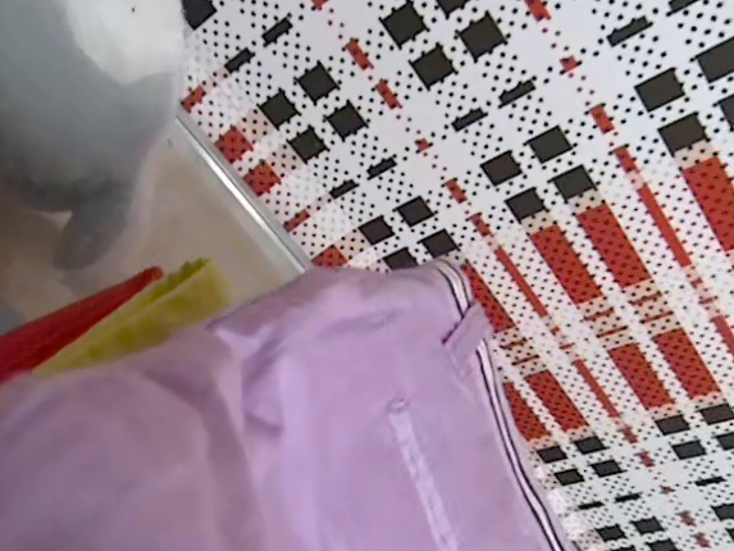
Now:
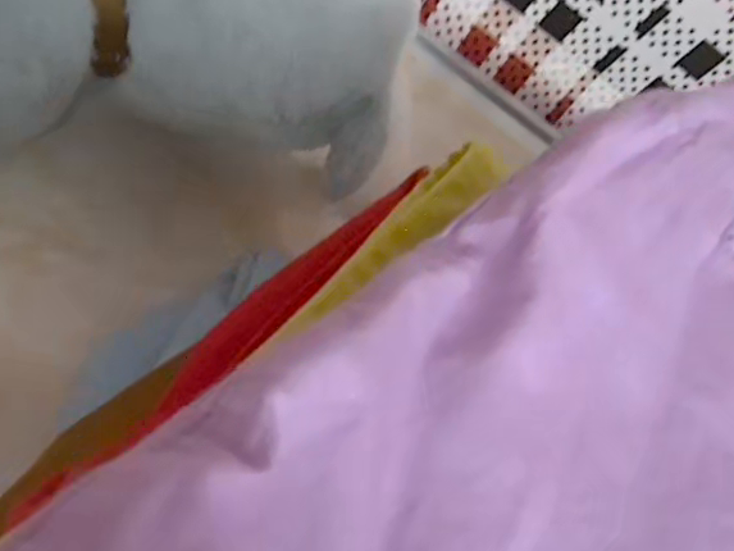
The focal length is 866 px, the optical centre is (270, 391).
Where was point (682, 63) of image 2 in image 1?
[400, 209]
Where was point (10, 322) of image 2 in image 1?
out of view
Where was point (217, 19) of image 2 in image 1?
out of view
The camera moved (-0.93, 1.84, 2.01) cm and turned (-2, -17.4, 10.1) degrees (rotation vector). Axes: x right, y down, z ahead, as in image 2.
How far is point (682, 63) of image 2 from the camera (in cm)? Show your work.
In image 1: (400, 209)
Lens distortion: small, but non-square pixels can throw off triangulation
Depth by eye: about 52.6 cm
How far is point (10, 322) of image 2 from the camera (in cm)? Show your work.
In image 1: out of view, so can't triangulate
Depth by eye: about 32.9 cm
